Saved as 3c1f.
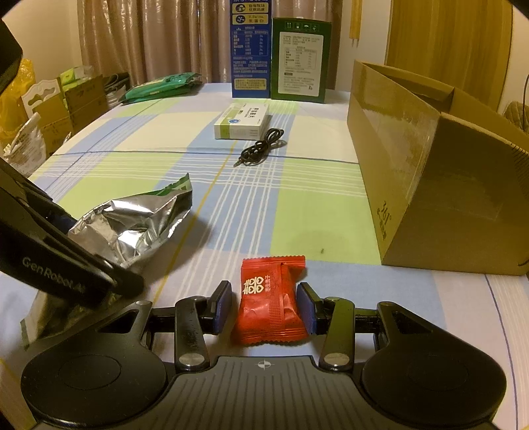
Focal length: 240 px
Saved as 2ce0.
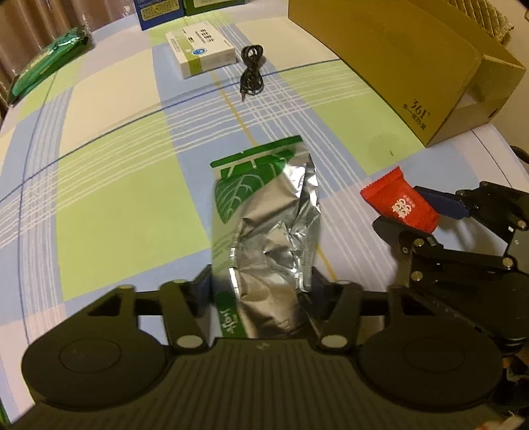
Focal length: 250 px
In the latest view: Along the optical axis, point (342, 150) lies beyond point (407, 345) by 16.5cm.
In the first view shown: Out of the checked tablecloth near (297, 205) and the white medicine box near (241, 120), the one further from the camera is the white medicine box.
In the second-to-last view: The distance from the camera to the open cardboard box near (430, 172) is 12.4cm.
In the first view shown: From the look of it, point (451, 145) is 10.8cm from the camera.
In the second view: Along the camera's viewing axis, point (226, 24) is 33.1cm out.
